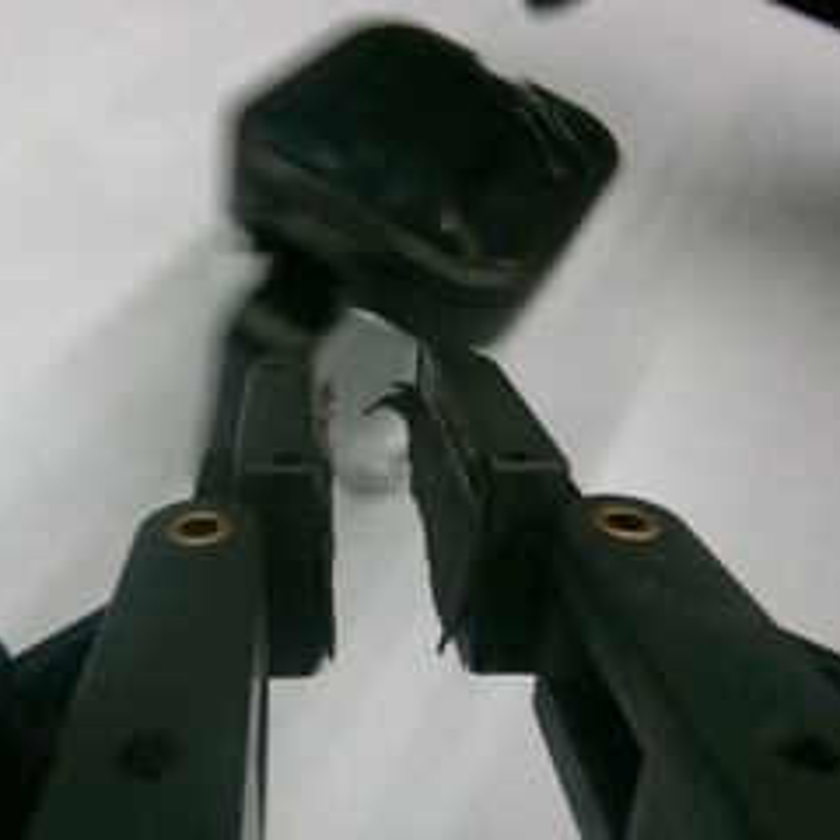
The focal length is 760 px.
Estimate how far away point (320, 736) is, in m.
0.175
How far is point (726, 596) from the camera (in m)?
0.065
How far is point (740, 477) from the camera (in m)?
0.237
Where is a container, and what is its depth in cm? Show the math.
Position in the image: (421, 166)
Edge pixels: (277, 81), (553, 259)
Apparent size = √((553 − 277)² + (259 − 81)²) = 328 px
True size ≈ 6.8 cm
Depth = focal length × true size ÷ apparent size = 760 × 6.8 ÷ 328 = 15.8 cm
